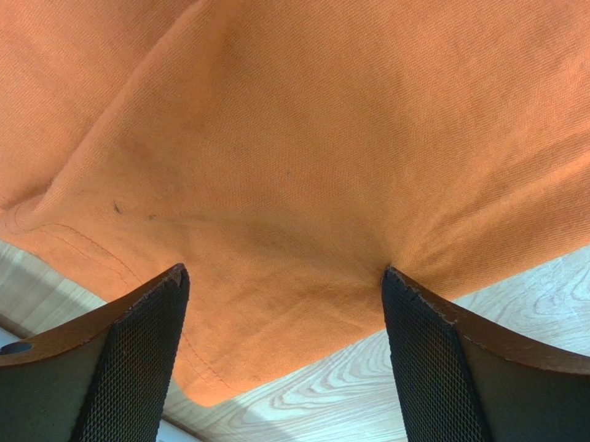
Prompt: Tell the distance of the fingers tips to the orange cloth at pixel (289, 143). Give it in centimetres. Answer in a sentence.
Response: The gap from the gripper tips to the orange cloth is around 5.3 cm.

